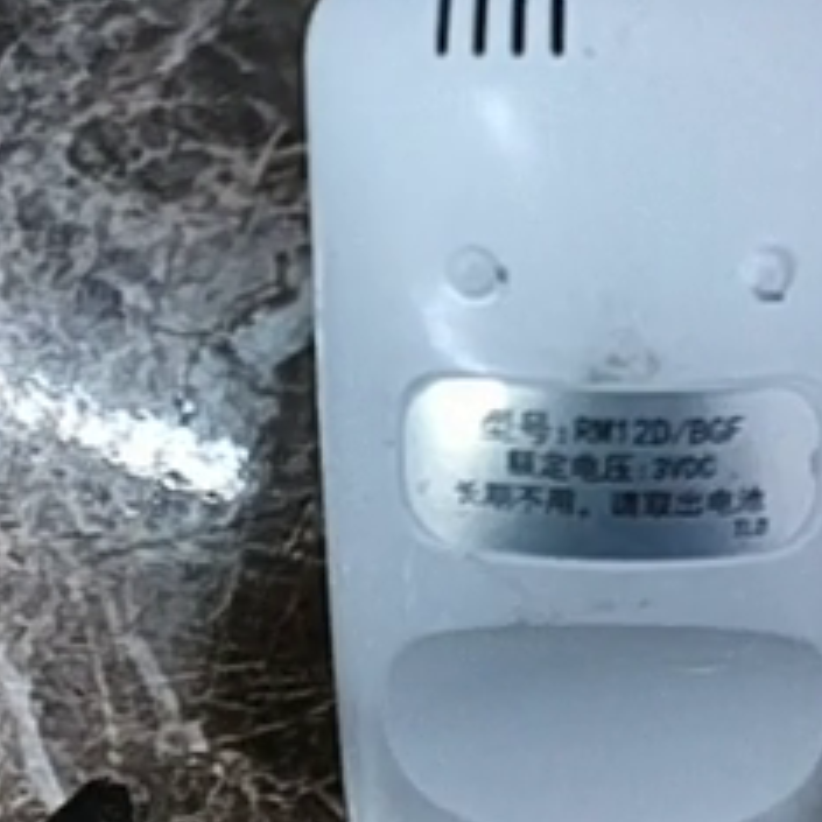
How far into the scene is the sticker located at (522, 470), counting from the camera? Use m.
0.079m, roughly.
How far would I have to move to get from the sticker located at (522, 470) to the white remote located at (613, 148) in a straight line? Use m.
~0.022m
I need the length of the sticker located at (522, 470). Use m.
It's about 0.028m long.
